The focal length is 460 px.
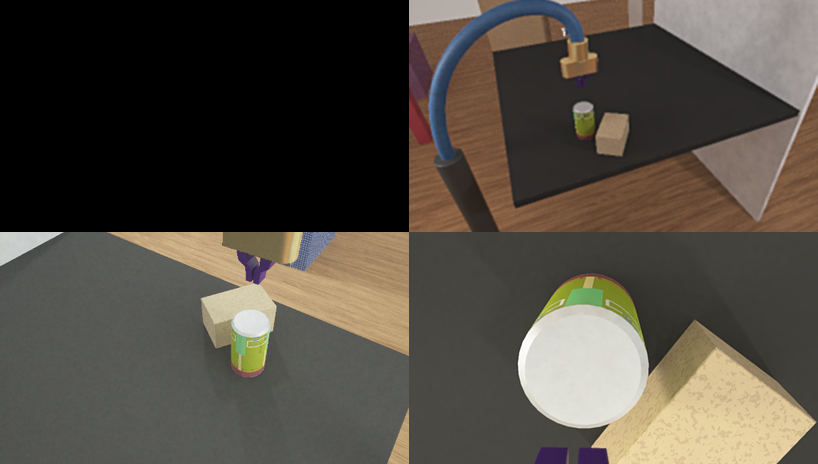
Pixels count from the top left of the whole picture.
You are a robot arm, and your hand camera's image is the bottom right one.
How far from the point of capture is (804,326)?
348 mm

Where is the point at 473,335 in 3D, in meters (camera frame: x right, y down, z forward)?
(-0.106, -0.010, 0.348)

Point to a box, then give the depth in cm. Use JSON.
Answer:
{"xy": [703, 423], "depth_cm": 29.0}

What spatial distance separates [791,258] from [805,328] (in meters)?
0.054

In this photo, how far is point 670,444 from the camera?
0.294m

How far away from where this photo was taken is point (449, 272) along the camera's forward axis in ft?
1.097

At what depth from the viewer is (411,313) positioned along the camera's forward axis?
0.343 m

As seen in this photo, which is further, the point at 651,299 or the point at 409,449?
the point at 409,449

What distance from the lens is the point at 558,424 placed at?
370mm

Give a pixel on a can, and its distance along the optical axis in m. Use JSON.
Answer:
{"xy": [585, 354], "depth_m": 0.225}

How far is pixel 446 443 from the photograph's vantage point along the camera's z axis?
374 mm

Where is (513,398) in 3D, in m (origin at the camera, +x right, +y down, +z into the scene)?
(-0.079, 0.039, 0.363)

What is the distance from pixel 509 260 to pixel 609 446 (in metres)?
0.153

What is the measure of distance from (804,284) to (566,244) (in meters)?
0.176

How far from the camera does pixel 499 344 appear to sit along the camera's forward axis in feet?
1.150

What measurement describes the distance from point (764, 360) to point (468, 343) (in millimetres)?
228

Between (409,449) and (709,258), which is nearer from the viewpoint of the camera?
(709,258)

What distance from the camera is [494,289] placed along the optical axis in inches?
13.32
